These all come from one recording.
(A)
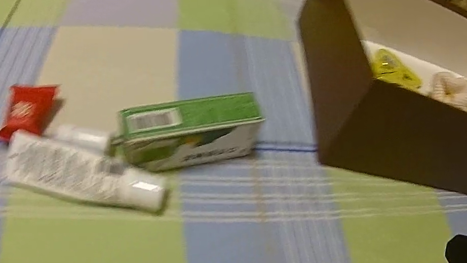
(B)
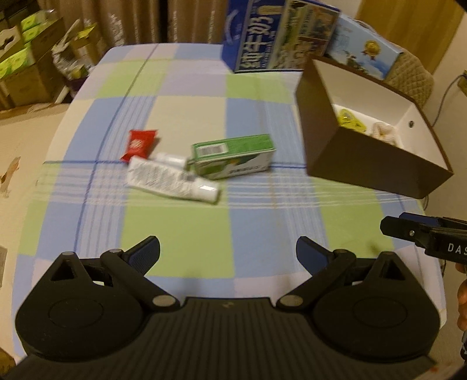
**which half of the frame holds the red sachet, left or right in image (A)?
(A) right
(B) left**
B

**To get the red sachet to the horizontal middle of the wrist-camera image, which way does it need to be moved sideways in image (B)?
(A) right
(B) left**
A

